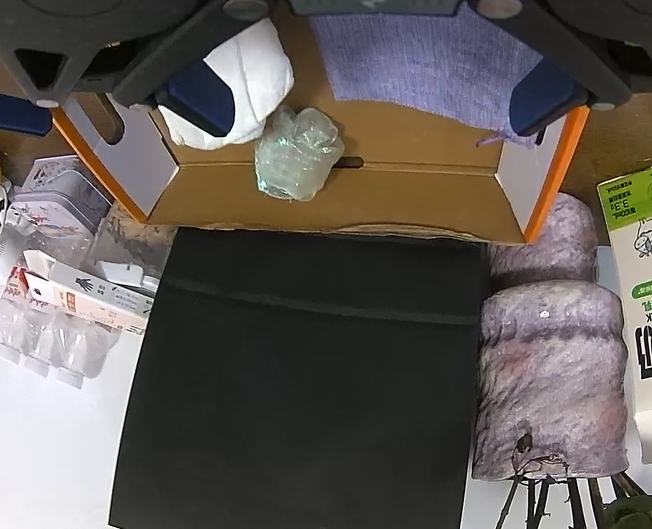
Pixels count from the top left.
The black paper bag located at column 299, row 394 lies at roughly 29.3 cm from the camera.
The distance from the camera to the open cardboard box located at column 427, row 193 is 32.5 cm.
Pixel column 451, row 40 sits 20.1 cm from the camera.
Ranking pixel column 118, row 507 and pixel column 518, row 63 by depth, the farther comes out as pixel column 118, row 507.
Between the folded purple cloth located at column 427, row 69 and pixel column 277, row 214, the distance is 16.3 cm.
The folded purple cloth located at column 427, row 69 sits 23.1 cm from the camera.
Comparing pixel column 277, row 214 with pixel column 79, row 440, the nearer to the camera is pixel column 277, row 214.
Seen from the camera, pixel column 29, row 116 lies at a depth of 17.1 cm.
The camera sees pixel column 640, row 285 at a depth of 25.4 cm.
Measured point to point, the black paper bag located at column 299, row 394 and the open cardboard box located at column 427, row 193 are 17.8 cm apart.
